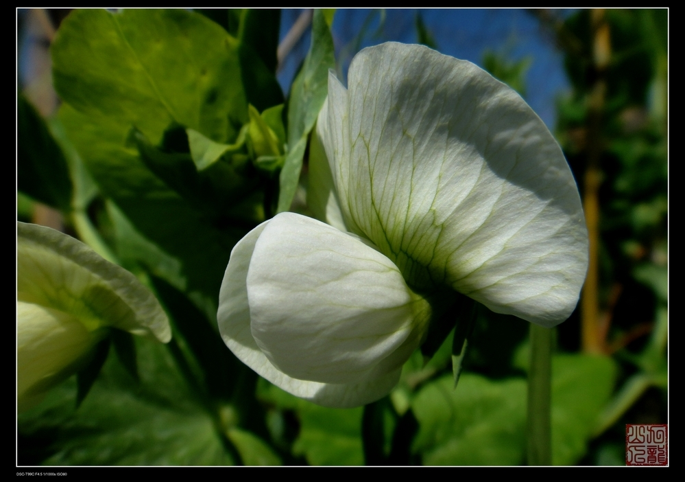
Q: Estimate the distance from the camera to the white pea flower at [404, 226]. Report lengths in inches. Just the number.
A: 2.2
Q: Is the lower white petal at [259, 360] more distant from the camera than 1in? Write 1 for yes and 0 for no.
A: 1
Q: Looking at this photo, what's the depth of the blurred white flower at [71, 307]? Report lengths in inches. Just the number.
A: 2.6
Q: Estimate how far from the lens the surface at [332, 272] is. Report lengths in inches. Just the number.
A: 2.1
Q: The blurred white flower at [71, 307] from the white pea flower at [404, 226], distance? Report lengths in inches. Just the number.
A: 1.3
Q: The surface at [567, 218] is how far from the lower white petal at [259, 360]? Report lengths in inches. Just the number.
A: 1.1
